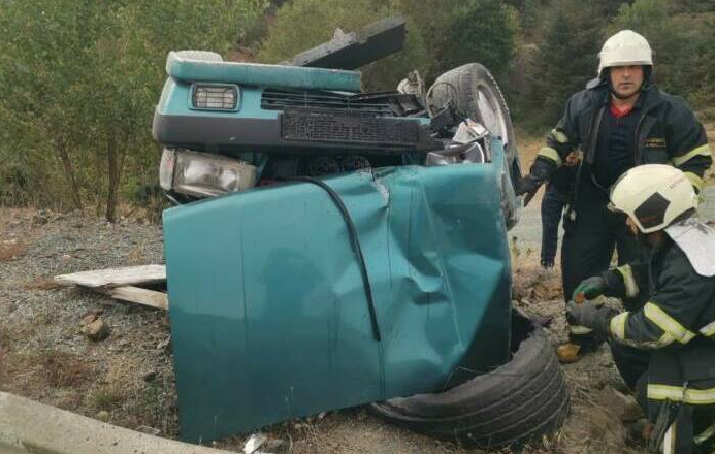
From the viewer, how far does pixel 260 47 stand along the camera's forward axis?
4273 cm

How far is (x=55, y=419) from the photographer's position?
182 cm

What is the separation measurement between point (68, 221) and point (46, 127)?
4128 millimetres

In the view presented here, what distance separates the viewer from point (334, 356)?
3031 millimetres

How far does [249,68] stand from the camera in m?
3.39

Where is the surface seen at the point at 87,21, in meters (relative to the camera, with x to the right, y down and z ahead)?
(-3.59, -2.74, 10.62)

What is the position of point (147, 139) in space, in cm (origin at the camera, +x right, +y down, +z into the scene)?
(-307, -128, 1168)

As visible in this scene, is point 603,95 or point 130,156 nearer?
point 603,95

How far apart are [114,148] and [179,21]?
83.1 inches

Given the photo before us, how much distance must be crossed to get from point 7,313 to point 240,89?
2039 millimetres

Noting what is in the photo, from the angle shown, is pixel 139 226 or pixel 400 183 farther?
pixel 139 226

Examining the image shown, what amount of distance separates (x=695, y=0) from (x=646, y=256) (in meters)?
82.8

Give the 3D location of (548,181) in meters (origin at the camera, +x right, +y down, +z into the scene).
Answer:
(1.07, -0.26, 4.43)

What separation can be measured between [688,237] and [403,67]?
135ft

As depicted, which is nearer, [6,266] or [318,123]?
[318,123]

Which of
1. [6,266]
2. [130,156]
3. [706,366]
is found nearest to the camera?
[706,366]

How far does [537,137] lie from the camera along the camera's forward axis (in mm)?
43819

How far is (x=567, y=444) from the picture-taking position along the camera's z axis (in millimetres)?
3265

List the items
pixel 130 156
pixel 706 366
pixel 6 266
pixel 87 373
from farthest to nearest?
pixel 130 156
pixel 6 266
pixel 87 373
pixel 706 366

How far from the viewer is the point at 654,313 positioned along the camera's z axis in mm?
2954

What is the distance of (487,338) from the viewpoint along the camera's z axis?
129 inches

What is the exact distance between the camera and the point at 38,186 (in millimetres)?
13018

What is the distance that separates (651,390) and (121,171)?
1047cm
